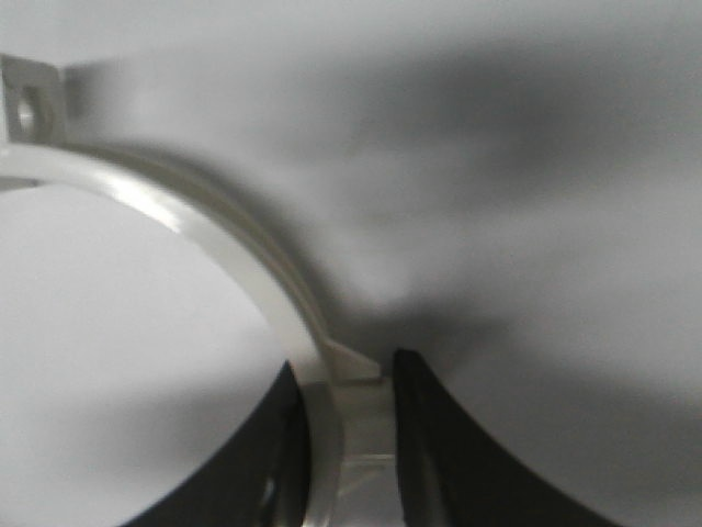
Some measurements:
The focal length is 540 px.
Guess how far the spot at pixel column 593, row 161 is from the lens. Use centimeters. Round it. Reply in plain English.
Its depth is about 12 centimetres.

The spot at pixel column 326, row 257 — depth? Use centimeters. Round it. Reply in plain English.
It's 12 centimetres away.

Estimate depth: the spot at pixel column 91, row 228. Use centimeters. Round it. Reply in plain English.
12 centimetres.

